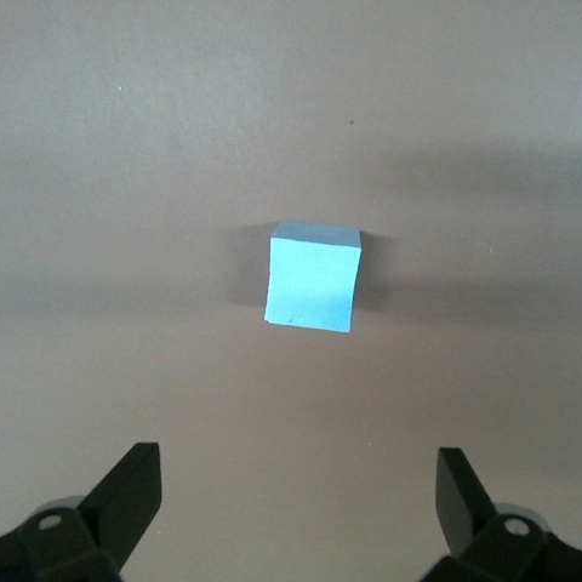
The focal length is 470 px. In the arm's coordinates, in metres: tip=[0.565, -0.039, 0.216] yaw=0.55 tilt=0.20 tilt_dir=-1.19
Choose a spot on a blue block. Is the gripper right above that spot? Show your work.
Blue block: pixel (315, 260)
Spot straight below the gripper: (321, 322)
Error right in the picture: about -0.002 m
Error up in the picture: about 0.042 m
Picture right, in the arm's axes = (cos(yaw), sin(yaw)) = (cos(0.55), sin(0.55)) = (0.853, 0.523)
Picture up, in the arm's axes = (-sin(yaw), cos(yaw)) = (-0.523, 0.853)
Move = error right * picture right + error up * picture up = -0.002 * (0.853, 0.523) + 0.042 * (-0.523, 0.853) = (-0.024, 0.035) m
Target = tip + move = (0.565, -0.039) + (-0.024, 0.035) = (0.541, -0.004) m
Distance to move = sqrt((-0.024)^2 + 0.035^2) = 0.042 m
Lined up (within 0.02 m)? 0.042 >= 0.02, so no
